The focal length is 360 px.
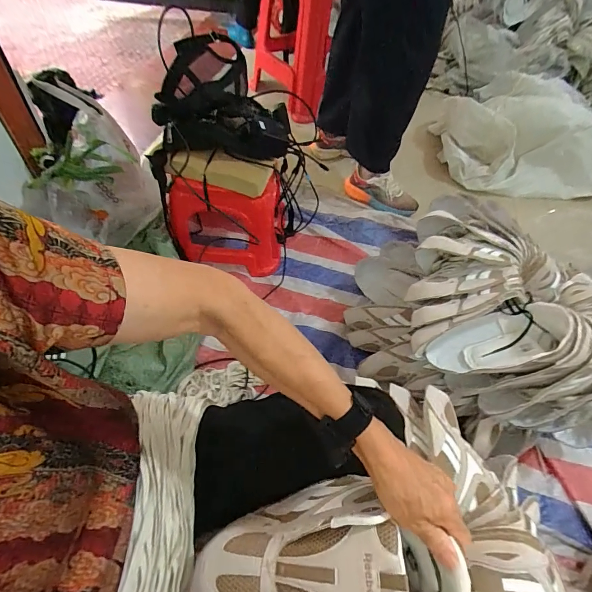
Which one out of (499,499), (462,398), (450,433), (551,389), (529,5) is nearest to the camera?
(499,499)

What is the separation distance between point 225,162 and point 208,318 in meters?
0.59

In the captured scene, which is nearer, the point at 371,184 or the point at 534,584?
the point at 534,584

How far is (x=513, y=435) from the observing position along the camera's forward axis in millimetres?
724

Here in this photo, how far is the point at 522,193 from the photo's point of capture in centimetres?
128.4

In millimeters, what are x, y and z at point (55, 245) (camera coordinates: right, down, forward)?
(-138, -29, 208)

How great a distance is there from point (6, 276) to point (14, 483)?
0.369ft

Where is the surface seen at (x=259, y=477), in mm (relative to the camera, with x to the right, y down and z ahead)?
(-45, 223, 446)

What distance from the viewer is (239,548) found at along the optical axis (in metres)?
0.36

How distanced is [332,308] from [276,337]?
65.4cm

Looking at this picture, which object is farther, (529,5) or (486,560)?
(529,5)

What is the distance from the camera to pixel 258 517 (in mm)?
399

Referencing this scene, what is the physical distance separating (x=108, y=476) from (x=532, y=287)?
0.85m

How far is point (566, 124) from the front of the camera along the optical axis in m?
1.22

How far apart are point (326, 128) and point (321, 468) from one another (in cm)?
118.5

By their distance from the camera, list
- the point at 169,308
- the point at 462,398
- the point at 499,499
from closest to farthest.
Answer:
the point at 169,308, the point at 499,499, the point at 462,398

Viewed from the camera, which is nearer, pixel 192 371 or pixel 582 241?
pixel 192 371

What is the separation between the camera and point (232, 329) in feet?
1.01

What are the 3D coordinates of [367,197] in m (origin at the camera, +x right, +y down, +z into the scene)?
(0.227, -0.315, 1.154)

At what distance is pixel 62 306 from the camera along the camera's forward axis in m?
0.21

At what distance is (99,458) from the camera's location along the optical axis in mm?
294

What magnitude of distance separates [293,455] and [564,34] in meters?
1.89

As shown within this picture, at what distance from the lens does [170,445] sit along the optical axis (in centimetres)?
40.2
